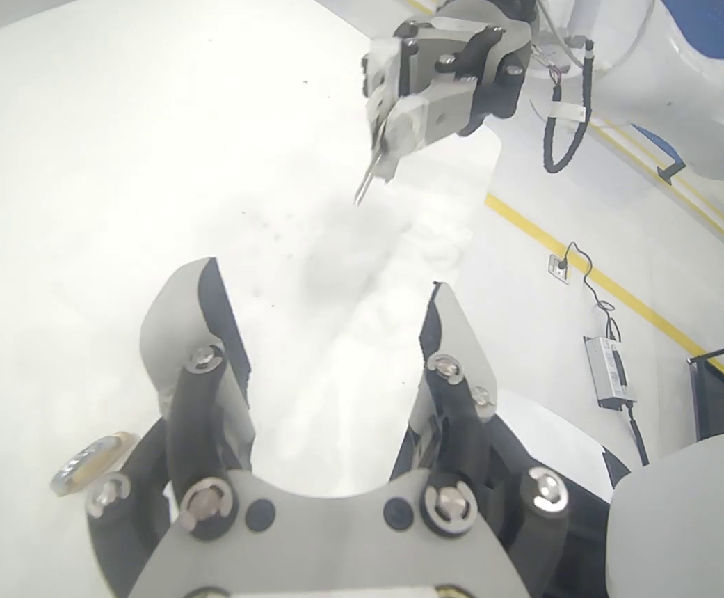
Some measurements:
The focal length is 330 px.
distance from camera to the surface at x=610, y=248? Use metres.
About 1.885 m.
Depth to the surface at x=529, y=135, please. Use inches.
About 84.3 in.
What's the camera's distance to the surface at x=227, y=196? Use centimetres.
About 32.6 cm.
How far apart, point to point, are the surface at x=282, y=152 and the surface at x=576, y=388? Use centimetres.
About 142.9 cm.
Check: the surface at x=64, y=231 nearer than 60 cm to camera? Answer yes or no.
Yes.
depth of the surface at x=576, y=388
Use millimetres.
About 1333 mm.
